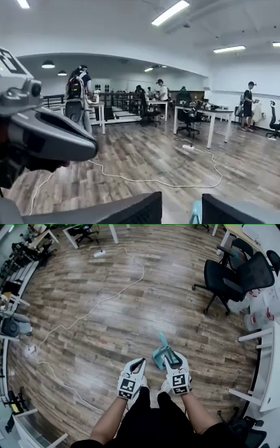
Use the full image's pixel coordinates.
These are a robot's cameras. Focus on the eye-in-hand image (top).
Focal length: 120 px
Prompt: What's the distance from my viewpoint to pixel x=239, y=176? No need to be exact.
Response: ~107 cm

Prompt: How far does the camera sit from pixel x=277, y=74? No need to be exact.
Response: ~263 cm

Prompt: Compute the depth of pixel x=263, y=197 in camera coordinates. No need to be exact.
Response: ~62 cm

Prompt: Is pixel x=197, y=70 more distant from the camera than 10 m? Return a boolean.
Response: False

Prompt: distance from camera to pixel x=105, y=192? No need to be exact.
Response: ~115 cm

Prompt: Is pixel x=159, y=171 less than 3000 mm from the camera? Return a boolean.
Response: True

